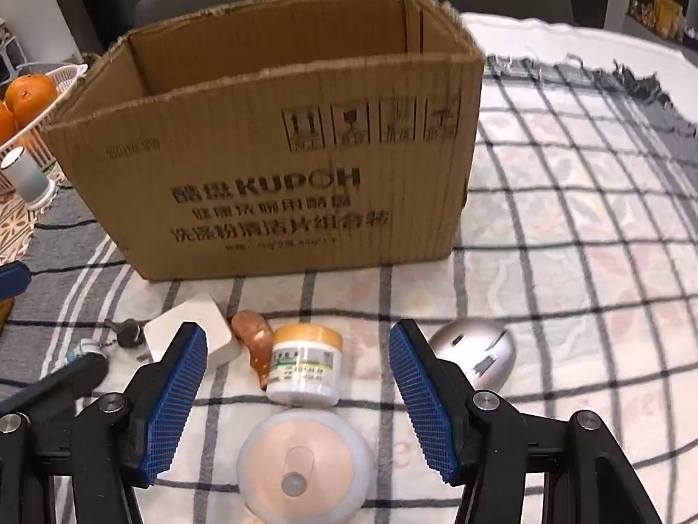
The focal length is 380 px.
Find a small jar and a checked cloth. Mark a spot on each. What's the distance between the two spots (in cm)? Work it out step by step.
Small jar: pixel (305, 357), depth ≈ 18.4 cm
Checked cloth: pixel (592, 310), depth ≈ 19.6 cm
Gap in the image plane ≈ 20.1 cm
Depth gap = 19.6 - 18.4 = 1.2 cm
Straight-line distance = sqrt(gap in the image plane^2 + depth gap^2) = sqrt(20.1^2 + 1.2^2) = 20.1 cm
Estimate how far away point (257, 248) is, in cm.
23.5
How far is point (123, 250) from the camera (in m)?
0.242
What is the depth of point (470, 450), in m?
0.063
